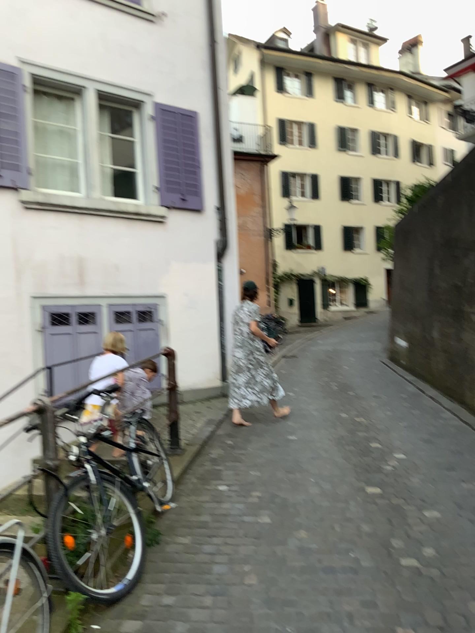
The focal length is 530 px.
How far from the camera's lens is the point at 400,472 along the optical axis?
4172mm

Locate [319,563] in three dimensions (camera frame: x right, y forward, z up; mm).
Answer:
(439, 2861, -1358)

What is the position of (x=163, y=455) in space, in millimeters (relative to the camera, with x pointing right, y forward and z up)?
(-564, 3938, -1053)

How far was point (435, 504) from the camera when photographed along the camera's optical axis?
11.8 ft

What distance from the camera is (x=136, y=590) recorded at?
2.67 meters

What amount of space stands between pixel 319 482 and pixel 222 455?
1.03 m

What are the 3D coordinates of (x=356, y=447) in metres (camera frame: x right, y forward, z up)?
(1.07, 4.78, -1.21)

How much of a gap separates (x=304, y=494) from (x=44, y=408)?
2.00m

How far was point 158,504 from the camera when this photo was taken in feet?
11.9

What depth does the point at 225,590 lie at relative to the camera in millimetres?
2641

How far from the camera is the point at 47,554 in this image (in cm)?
238

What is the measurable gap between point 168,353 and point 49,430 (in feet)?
6.95

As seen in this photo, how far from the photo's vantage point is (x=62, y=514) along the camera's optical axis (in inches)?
113

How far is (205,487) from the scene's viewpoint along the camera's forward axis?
3.98 m

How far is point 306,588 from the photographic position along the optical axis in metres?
2.64
